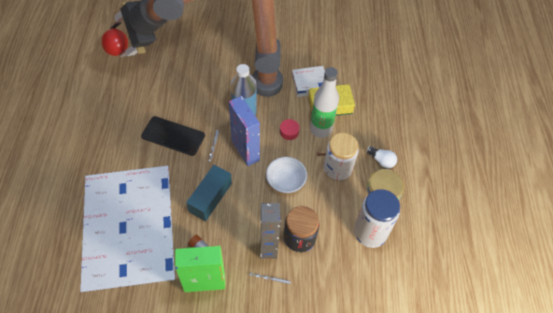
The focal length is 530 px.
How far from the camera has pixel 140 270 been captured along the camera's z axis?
120.3 centimetres

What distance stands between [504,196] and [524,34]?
0.57 metres

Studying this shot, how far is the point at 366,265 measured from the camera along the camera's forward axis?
4.032ft

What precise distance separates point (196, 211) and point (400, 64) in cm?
73.4

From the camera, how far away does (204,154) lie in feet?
4.48

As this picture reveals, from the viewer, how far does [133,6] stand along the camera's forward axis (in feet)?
4.05

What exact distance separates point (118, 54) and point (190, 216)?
0.46 m

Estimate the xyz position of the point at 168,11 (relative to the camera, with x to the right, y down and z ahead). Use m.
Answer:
(-0.235, -0.315, 1.131)

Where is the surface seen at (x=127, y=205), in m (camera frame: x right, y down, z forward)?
(-0.364, 0.119, 1.285)

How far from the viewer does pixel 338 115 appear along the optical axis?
144.0cm

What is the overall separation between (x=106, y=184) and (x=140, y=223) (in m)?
0.14

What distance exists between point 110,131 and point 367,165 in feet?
2.23

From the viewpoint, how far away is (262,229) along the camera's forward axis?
1.08 meters

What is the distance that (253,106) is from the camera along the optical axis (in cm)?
137.1

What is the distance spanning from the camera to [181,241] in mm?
1242

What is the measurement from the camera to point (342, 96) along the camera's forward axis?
1.42 metres

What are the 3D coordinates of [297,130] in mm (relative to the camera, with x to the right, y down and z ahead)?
(54, -68, 1383)
